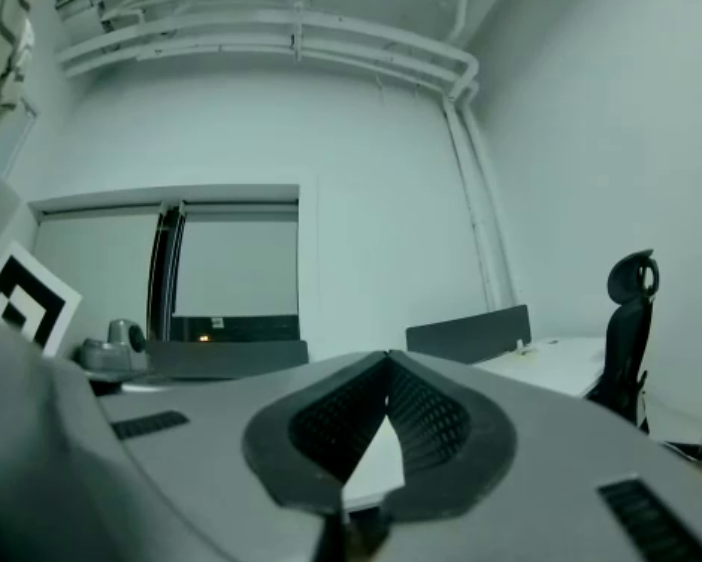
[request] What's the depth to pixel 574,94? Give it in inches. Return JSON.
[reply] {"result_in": 24.9}
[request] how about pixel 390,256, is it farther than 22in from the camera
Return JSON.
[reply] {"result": true}
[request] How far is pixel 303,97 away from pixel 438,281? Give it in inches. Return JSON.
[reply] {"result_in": 58.8}
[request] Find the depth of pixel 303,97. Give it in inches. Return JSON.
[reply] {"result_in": 49.0}
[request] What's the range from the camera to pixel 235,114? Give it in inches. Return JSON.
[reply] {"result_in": 45.4}
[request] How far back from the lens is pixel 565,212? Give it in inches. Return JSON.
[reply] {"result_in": 35.4}
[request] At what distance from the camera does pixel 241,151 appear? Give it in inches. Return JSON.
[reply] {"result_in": 44.4}
